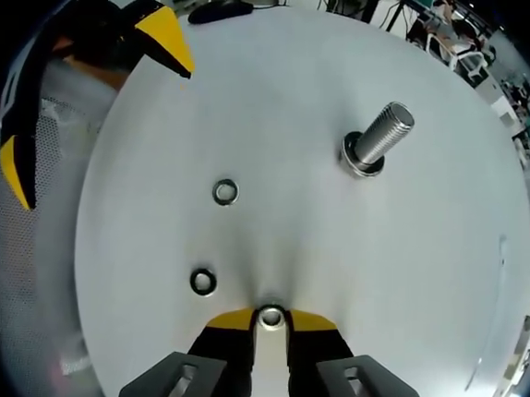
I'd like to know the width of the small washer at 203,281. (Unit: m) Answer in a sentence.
The width across the small washer at 203,281 works out to 0.018 m.
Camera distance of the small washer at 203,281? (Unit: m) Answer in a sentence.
From where the picture was taken, the small washer at 203,281 is about 0.122 m away.
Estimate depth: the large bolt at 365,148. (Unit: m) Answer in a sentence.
The distance from the camera to the large bolt at 365,148 is 0.105 m.
